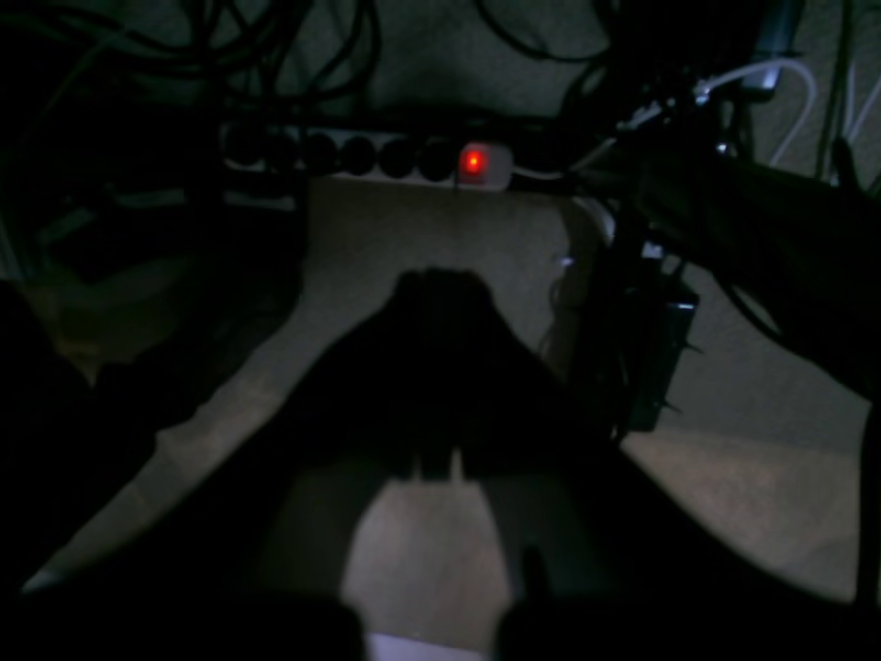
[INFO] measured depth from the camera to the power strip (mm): 528
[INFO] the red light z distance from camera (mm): 519
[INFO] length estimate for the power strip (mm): 311
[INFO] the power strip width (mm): 50
